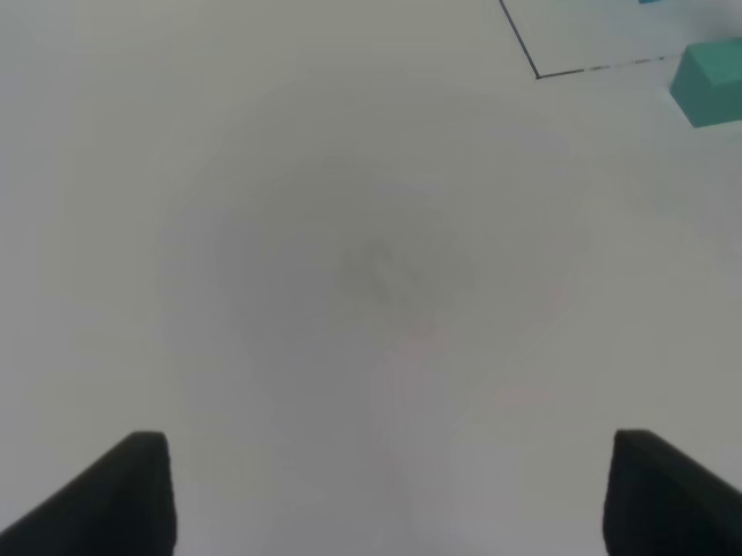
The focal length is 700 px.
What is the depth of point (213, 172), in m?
0.480
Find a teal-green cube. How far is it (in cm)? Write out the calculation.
Pixel: (706, 82)
Edges: (706, 42), (706, 125)
Size in the image = 125 - 42 = 83 px
Real size ≈ 5.6 cm
Depth = focal length * real size / size in the image = 700 * 5.6 / 83 = 47.2 cm
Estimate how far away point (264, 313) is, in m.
0.413
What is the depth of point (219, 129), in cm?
50.5
